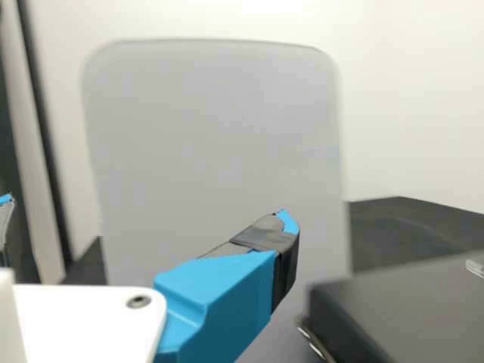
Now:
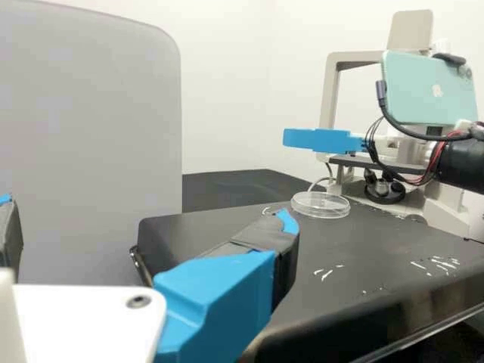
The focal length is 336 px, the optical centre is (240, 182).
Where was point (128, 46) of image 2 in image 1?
[281, 74]
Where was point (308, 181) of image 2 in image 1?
[471, 210]
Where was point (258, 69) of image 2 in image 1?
[384, 85]
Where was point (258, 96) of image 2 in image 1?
[387, 115]
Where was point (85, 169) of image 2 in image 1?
[240, 225]
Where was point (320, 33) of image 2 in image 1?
[466, 31]
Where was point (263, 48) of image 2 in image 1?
[389, 62]
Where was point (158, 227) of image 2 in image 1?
[335, 299]
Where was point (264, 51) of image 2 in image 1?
[390, 64]
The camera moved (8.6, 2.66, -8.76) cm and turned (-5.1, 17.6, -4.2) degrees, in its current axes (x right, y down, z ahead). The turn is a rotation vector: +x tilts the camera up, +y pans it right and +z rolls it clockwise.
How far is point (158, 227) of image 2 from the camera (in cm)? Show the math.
Match in image 1: (335, 299)
Lens distortion: small
With the camera's turn undone = (335, 299) rotated by (5.1, -17.6, 4.2) degrees = (221, 265)
Parallax in x = 221 − 158 = 63 px
Pixels from centre = 221 − 240 = -19 px
Depth = (focal length × move right − pixels from centre × move ahead) / parallax = (336 × 8.6 − (-19) × (-8.76)) / 63 = (2889.6 − 166.44) / 63 = 2723.16 / 63 = 43.2 cm
